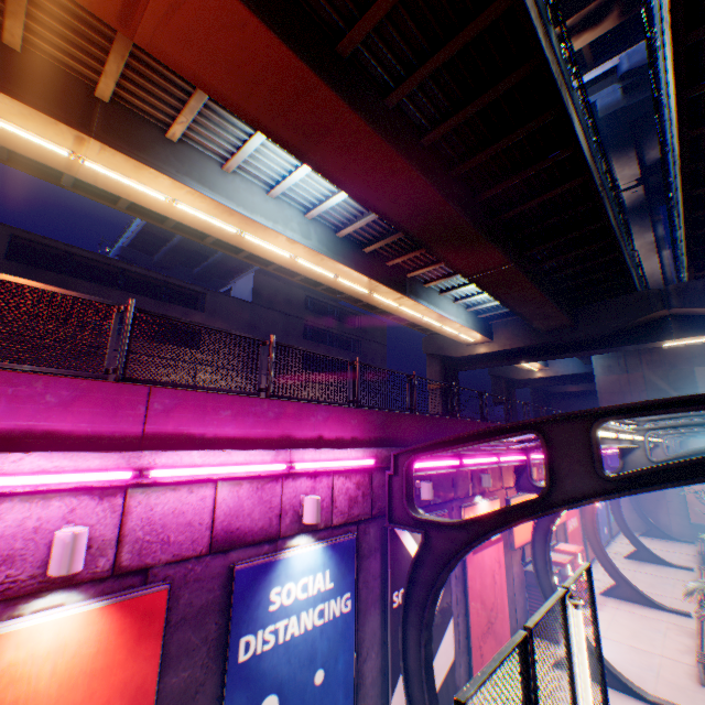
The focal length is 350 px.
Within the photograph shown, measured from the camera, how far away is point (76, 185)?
13.2 meters

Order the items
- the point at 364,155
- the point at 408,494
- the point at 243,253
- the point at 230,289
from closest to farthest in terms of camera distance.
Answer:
the point at 408,494
the point at 364,155
the point at 243,253
the point at 230,289

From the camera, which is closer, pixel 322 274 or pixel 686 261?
pixel 322 274

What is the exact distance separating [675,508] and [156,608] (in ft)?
113

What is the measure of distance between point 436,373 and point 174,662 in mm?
27319

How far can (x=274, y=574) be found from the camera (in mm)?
5656

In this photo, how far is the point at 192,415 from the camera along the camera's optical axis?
5250 mm

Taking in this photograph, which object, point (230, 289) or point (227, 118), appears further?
point (230, 289)

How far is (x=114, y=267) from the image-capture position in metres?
23.6

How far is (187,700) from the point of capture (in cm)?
465

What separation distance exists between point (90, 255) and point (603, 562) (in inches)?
1277

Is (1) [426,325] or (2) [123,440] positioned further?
(1) [426,325]

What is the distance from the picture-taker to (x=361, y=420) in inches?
312

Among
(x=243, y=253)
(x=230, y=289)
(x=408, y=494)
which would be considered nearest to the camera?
(x=408, y=494)

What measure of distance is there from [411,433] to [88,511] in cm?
690

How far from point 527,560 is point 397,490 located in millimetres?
9709

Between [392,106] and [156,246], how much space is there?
46.1 metres

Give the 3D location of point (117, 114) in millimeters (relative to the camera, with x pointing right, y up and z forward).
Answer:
(-6396, 6485, 9586)

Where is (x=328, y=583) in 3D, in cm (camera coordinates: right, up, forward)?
(-43, -419, 640)

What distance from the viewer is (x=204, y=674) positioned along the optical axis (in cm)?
484

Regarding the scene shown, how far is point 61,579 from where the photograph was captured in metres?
3.91

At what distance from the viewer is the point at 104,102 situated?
939 centimetres

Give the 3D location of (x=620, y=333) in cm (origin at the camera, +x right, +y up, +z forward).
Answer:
(1713, 123, 2252)
